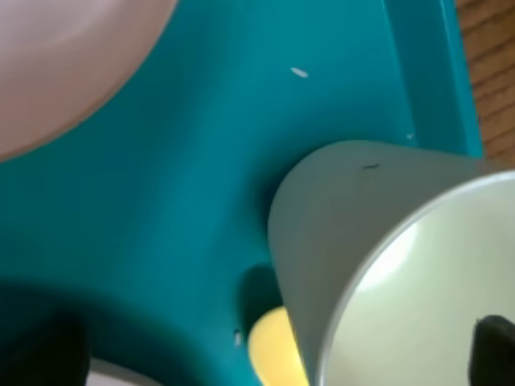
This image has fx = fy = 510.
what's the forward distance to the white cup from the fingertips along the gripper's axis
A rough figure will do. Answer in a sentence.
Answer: Ignoring sideways offset, the white cup is ahead of the fingertips along the tool axis by 67 millimeters.
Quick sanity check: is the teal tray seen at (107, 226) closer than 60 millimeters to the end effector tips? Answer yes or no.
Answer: No
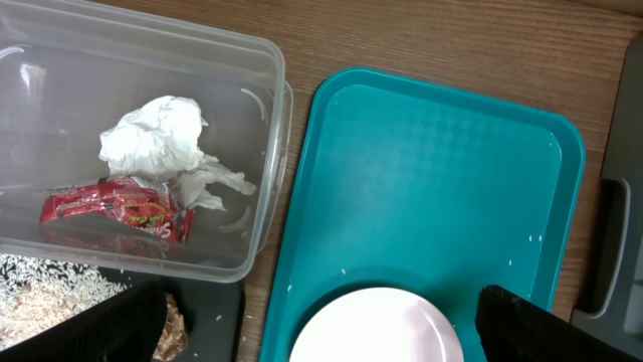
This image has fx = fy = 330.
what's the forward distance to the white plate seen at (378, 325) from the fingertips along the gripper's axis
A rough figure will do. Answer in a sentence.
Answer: Ignoring sideways offset, the white plate is ahead of the fingertips along the tool axis by 178 millimeters.
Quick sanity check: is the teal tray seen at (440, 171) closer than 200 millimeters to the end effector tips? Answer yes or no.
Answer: No
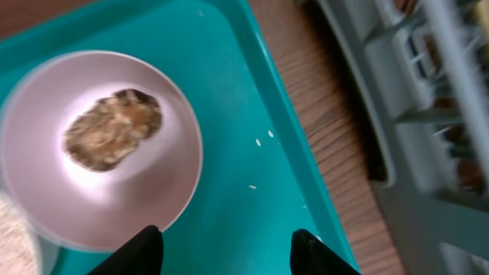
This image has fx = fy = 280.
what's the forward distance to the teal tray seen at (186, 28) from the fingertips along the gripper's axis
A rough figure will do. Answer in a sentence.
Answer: Ignoring sideways offset, the teal tray is ahead of the fingertips along the tool axis by 153 millimeters.
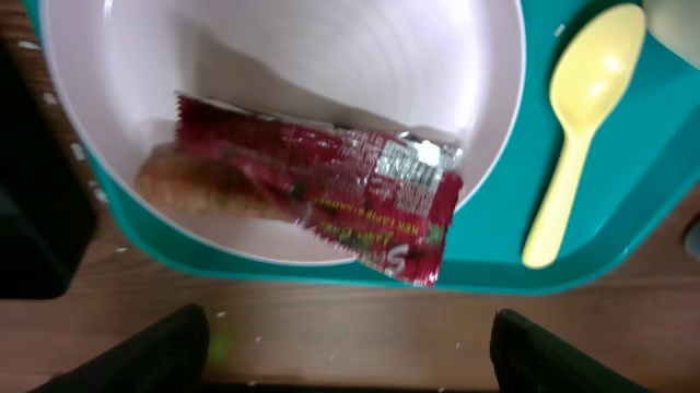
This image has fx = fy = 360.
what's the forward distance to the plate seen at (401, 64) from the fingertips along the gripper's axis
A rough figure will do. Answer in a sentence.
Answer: Ignoring sideways offset, the plate is ahead of the fingertips along the tool axis by 90 millimeters.
